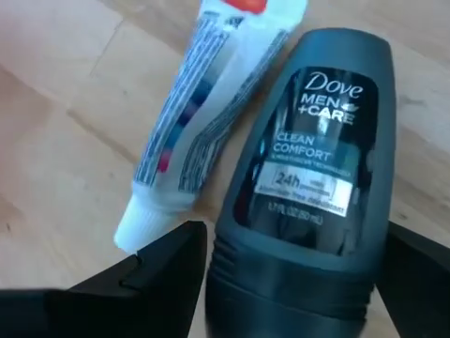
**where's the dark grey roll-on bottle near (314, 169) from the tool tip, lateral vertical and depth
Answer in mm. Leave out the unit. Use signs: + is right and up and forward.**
[+5, +30, -25]

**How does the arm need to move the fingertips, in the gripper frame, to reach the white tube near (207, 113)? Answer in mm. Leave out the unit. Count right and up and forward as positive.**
[-25, +40, -1]

